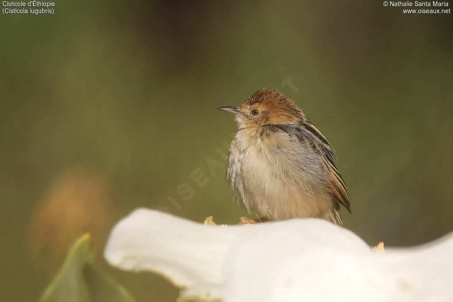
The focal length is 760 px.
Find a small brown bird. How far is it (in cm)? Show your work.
Pixel: (282, 162)
Edge pixels: (243, 102), (339, 224)
Span in the image = √((339 - 243)² + (224 - 102)²) = 155 px
Real span ≈ 7.8 cm
Distance = focal length × real span / span in the image = 760 × 7.8 / 155 = 38.2 cm
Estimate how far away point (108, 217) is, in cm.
48.8
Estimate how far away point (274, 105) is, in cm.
39.3
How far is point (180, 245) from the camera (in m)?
0.207
